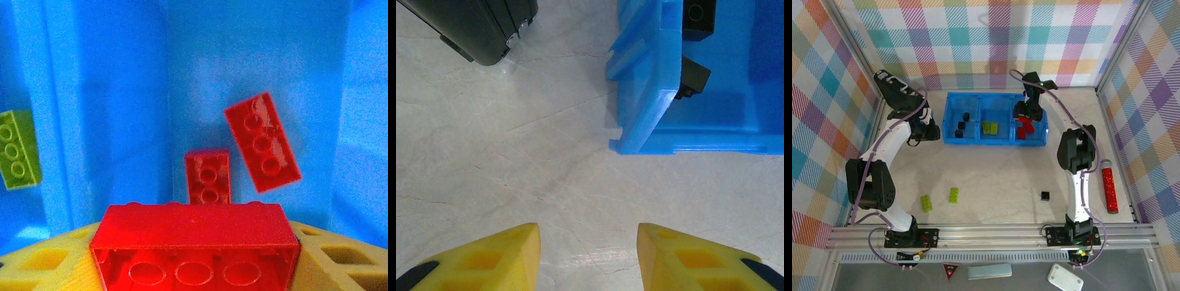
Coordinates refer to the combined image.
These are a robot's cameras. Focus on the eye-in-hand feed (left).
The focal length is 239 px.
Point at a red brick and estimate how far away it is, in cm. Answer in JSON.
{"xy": [195, 227], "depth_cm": 7.8}
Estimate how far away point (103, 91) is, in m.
0.101
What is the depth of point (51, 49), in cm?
8.3
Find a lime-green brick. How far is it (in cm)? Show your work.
Position in the image: (18, 157)
Opposite edges: (11, 110), (23, 187)
Size in the image = √((23 - 11)² + (187 - 110)²) = 78 px
True size ≈ 6.6 cm
Distance = focal length · true size / size in the image = 239 · 6.6 / 78 = 20.2 cm
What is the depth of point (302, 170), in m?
0.180
